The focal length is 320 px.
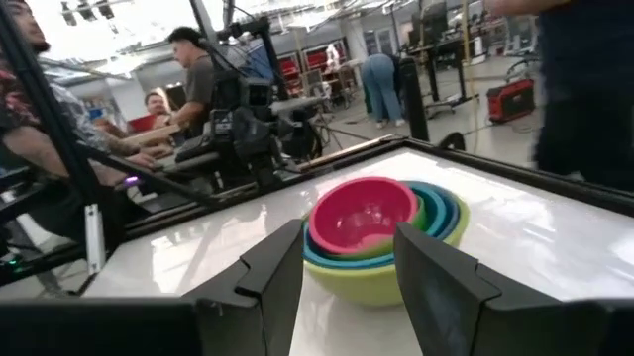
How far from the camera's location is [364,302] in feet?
1.015

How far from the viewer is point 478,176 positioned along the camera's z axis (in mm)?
583

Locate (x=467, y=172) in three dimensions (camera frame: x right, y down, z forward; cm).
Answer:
(28.5, -1.3, 61.4)

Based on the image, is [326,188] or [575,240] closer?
[575,240]

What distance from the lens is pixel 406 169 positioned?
0.708 metres

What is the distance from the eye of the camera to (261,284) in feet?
0.210

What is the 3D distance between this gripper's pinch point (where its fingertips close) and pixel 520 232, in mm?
383

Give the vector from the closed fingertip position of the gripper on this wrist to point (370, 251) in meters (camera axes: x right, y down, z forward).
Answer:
(0.040, 0.051, 0.200)

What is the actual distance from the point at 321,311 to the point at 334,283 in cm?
8.1

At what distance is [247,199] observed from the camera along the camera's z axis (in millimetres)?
787

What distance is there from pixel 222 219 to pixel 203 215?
83 millimetres

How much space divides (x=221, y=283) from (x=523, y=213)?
48.6 centimetres

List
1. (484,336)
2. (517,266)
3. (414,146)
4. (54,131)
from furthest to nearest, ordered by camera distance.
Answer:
(414,146) → (54,131) → (517,266) → (484,336)

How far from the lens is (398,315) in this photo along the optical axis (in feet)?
1.083

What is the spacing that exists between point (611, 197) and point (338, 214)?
0.357 meters

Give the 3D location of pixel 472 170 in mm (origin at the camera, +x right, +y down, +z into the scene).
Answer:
(294, -17, 613)

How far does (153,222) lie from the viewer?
2.547 ft

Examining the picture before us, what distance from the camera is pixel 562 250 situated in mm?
354

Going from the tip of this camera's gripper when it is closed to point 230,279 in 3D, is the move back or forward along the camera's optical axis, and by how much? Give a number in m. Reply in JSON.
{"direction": "back", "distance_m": 0.043}

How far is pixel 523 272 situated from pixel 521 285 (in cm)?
33.3

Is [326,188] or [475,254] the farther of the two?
[326,188]

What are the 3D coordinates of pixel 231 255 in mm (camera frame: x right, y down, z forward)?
(-147, 129, 543)

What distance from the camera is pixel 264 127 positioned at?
61.7cm

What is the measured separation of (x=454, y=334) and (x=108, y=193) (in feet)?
2.584

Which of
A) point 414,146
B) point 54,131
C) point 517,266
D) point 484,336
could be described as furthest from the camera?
point 414,146

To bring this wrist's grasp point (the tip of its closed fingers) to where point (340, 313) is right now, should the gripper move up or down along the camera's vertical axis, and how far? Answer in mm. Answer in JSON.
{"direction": "down", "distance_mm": 129}

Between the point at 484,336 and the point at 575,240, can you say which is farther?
the point at 575,240
